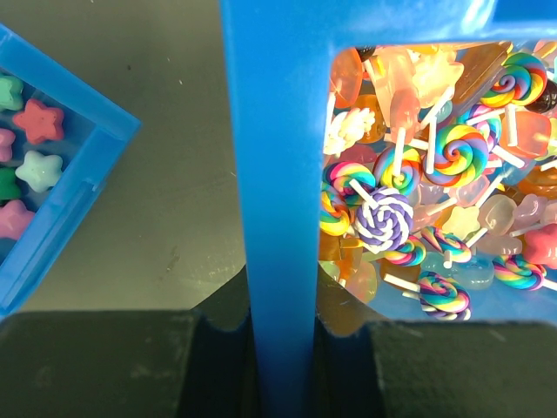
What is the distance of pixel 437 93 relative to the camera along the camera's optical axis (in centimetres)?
14.3

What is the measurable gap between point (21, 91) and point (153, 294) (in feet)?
0.47

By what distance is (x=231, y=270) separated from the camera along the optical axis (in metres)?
0.25

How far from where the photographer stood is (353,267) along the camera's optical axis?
0.520 ft

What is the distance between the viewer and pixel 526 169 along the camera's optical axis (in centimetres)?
16.3

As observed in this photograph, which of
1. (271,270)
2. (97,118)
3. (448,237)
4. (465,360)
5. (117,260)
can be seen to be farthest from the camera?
(117,260)

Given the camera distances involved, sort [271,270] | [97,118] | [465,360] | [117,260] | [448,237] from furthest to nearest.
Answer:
[117,260], [448,237], [97,118], [271,270], [465,360]

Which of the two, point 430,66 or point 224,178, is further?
point 224,178

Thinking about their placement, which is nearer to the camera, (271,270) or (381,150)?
(271,270)

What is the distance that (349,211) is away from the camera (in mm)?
146

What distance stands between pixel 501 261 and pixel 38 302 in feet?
0.90

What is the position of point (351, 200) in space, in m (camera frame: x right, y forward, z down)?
(0.029, 0.146, -0.004)

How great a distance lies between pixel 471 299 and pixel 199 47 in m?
0.21

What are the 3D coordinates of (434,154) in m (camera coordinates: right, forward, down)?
(0.065, 0.146, -0.024)

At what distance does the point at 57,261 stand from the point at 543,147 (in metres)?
0.28

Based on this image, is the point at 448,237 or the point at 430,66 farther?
the point at 448,237

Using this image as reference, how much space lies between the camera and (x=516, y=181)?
0.17 m

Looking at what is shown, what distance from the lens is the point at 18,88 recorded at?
0.18 meters

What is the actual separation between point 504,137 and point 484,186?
2.4cm

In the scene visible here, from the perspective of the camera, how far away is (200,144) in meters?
0.23

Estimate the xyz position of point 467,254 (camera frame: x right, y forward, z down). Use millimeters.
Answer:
(94, 171, 23)

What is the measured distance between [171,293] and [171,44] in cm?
16.5

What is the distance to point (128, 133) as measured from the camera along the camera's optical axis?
0.16 metres
